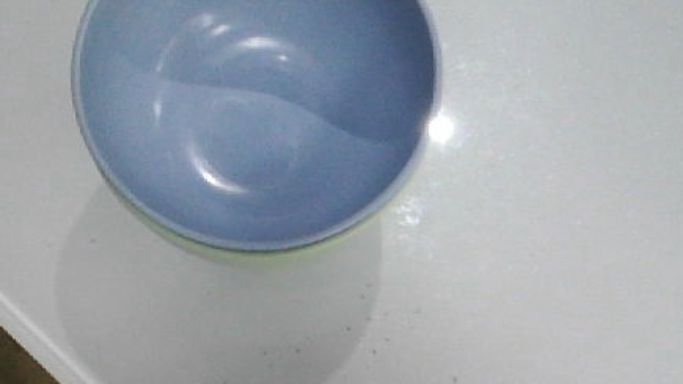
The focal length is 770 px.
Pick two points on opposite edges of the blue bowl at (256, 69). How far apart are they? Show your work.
Real size ≈ 13.2 cm
Opposite edges: (74, 93), (434, 93)
Apparent size = 434 - 74 = 360 px
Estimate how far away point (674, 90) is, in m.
0.37
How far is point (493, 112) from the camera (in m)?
0.36
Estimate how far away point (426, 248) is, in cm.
34.0
